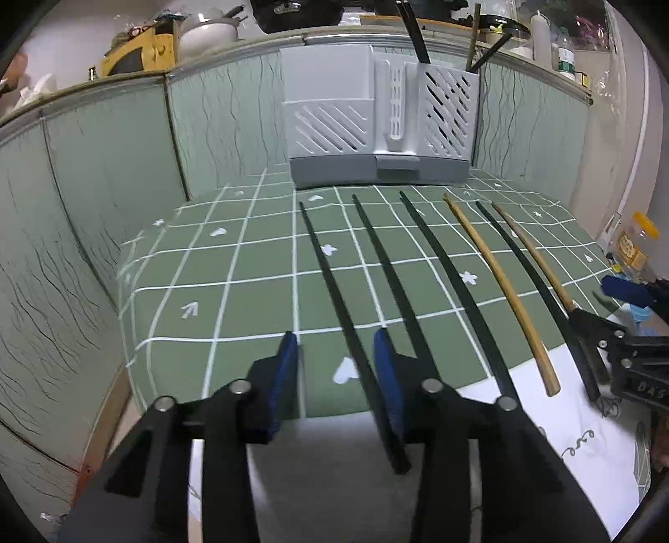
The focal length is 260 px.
The scene depth at the white utensil holder at 379,121 is 10.2 inches.
The white utensil holder at 379,121 and the green checked cloth at 234,293 are 9.7 inches apart.
The camera's distance to the green checked cloth at 234,293 is greater than its distance to the point at 437,386 by 3.5 inches.
Between the point at 197,177 and the point at 383,385, the one that lies farther from the camera is the point at 197,177.
The point at 467,117 has a depth from the camera of 9.6 inches.
By my estimate, the point at 340,307 is 6.0 inches from the camera.
